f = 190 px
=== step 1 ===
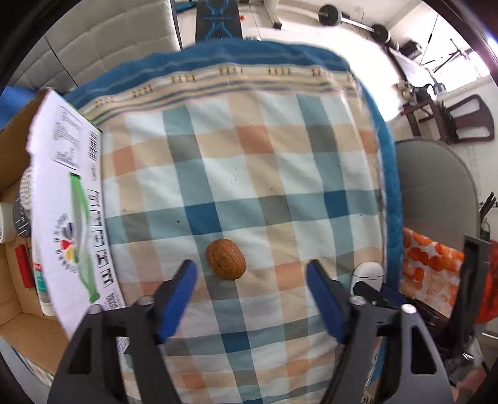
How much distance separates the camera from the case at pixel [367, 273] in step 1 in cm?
Around 18.6cm.
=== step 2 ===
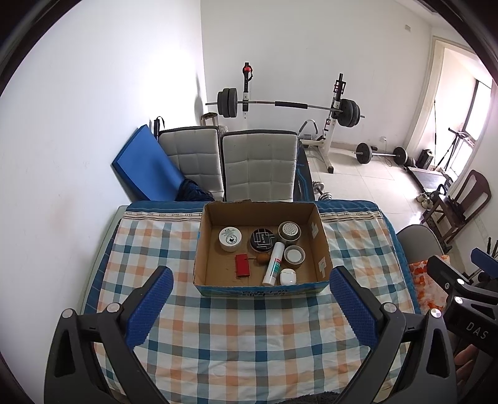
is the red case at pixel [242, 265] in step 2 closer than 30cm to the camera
no
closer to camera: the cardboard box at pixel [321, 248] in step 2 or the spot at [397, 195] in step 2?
The cardboard box at pixel [321, 248] in step 2 is closer to the camera.
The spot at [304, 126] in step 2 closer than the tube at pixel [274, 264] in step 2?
no
